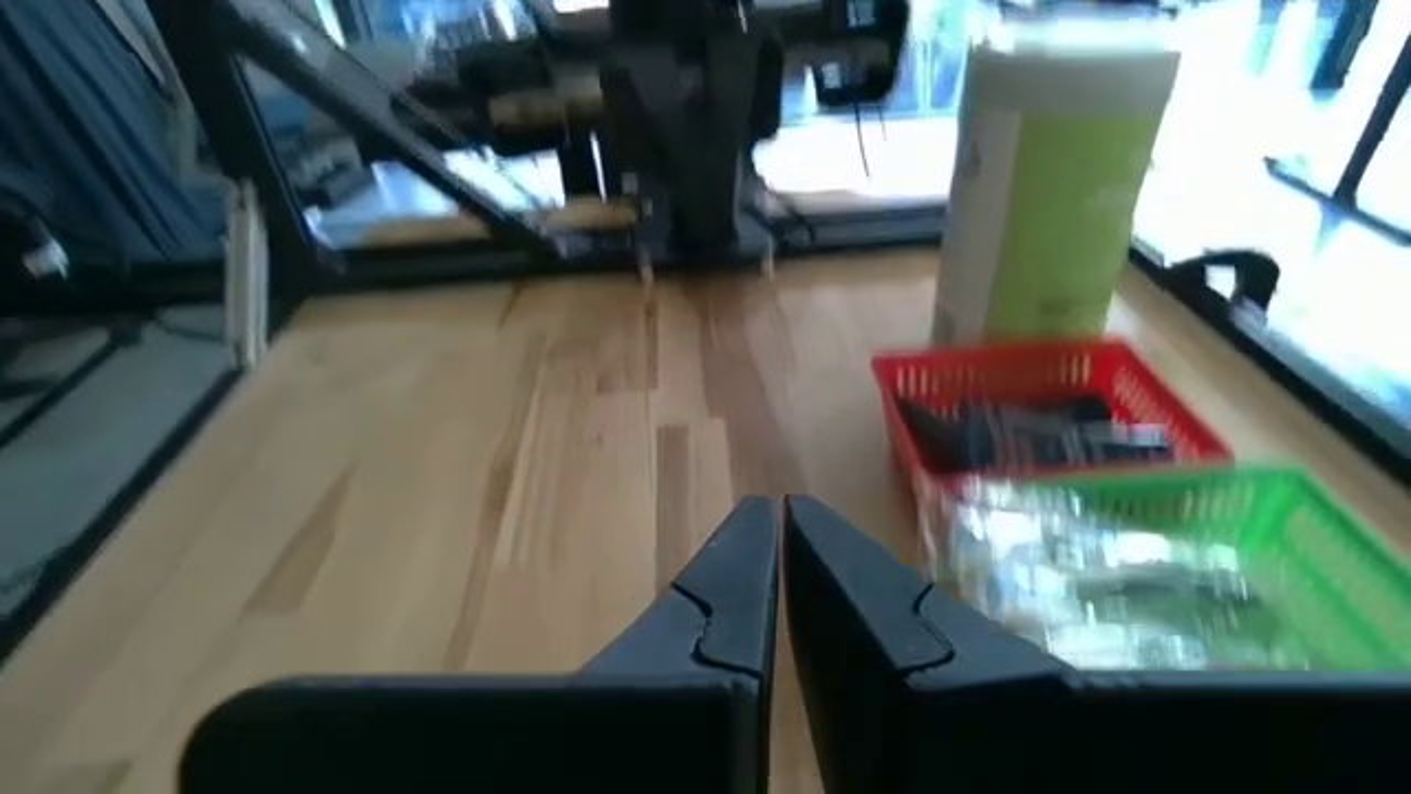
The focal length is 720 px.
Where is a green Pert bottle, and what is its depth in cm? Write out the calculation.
Pixel: (1070, 76)
Edges: (955, 169), (1138, 193)
Size in the image = sqrt((1138 - 955)^2 + (193 - 169)^2) = 185 px
True size: about 9.7 cm
Depth = focal length * true size / size in the image = 720 * 9.7 / 185 = 37.8 cm
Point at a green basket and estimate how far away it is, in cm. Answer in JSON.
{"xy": [1330, 576], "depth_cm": 29.9}
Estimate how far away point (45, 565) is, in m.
0.383
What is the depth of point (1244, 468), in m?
0.323
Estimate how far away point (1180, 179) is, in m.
2.961
